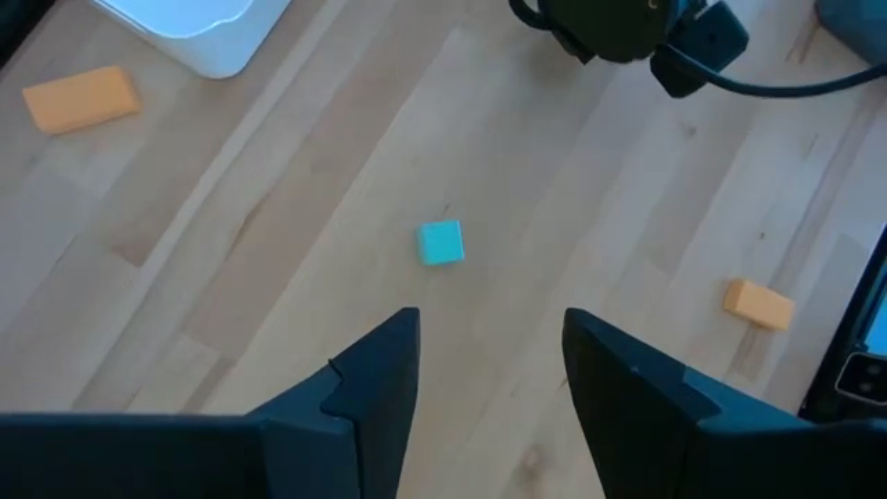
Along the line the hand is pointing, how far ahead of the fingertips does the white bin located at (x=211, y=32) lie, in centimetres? About 20.4 cm along the axis.
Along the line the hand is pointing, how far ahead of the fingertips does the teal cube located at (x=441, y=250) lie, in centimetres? About 22.7 cm along the axis.
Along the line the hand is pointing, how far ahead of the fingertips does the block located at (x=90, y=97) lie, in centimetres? About 23.4 cm along the axis.
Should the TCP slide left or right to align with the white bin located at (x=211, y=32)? I'd say left.
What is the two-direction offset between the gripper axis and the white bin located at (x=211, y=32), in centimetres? It's 15.5 cm left and 9.0 cm up.
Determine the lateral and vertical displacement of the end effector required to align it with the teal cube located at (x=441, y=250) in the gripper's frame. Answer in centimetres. Go 1.6 cm left and 5.9 cm down.
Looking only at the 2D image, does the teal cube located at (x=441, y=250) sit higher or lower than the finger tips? The teal cube located at (x=441, y=250) is higher in the 2D image.
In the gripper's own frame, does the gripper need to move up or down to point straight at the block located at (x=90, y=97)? Move up.
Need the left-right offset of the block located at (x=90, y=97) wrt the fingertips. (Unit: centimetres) 26.3 cm left, approximately.
